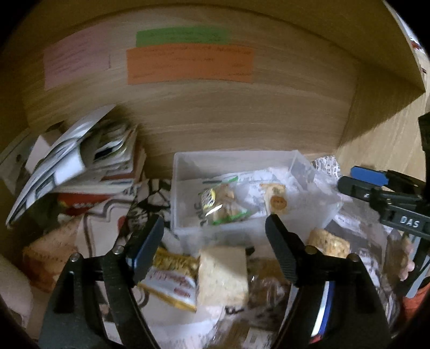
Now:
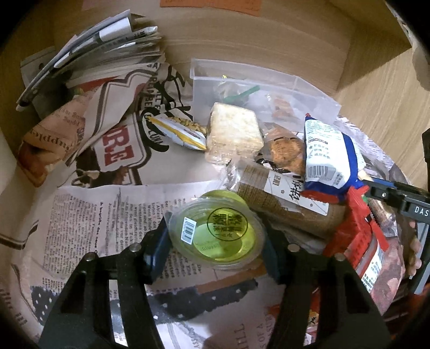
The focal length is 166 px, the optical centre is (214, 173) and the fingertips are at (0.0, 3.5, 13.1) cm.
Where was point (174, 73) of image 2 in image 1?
[156, 185]
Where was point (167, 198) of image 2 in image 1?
[170, 338]
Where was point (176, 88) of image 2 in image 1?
[162, 198]
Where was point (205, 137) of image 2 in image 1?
[195, 284]
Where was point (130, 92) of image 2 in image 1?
[113, 227]
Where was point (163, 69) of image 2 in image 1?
[142, 187]
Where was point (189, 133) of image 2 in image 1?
[179, 293]
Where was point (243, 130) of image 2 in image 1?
[231, 286]
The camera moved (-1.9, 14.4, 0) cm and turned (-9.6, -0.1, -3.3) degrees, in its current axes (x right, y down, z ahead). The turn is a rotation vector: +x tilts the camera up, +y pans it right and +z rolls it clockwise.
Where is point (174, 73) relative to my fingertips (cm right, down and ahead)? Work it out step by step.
Same point in image 1: (156, 185)
Lens distortion: too large to triangulate
Estimated depth ≈ 24.0 cm
Right of the camera ≈ -6.8 cm
Down from the camera ≈ -17.1 cm
Offset = (right, down, depth) - fingertips = (-6.8, -17.1, 24.0) - (0.0, 3.5, 13.1) = (-6.8, -20.6, 10.9) cm
Would the fingertips close on that exact spot? no
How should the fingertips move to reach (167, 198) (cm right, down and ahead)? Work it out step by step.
Same point in image 1: (170, 338)
Lens distortion: too large to triangulate
Estimated depth ≈ 14.2 cm
Right of the camera ≈ -4.2 cm
Down from the camera ≈ 2.2 cm
Offset = (right, down, depth) - fingertips = (-4.2, 2.2, 14.2) - (0.0, 3.5, 13.1) = (-4.2, -1.3, 1.1) cm
Would the fingertips close on that exact spot? maybe
